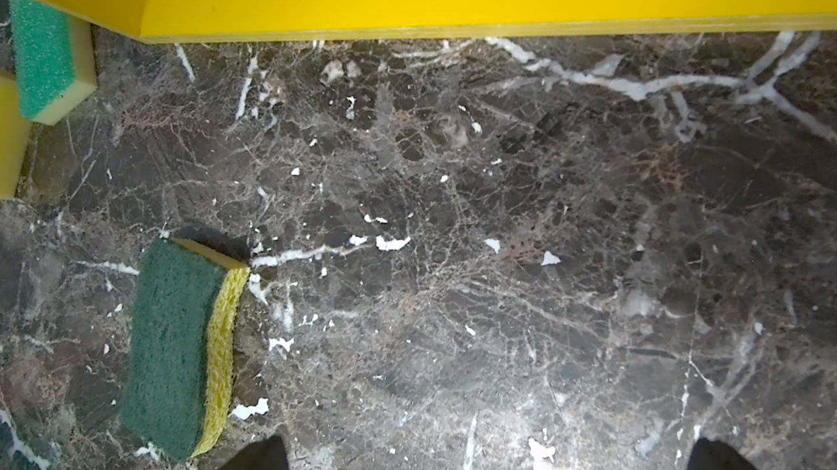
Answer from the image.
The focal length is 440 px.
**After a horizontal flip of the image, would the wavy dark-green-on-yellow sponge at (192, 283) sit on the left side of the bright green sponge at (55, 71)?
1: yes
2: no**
1: yes

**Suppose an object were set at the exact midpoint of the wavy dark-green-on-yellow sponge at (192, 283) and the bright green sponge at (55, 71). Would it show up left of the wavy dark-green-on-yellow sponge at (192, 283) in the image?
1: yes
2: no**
1: yes

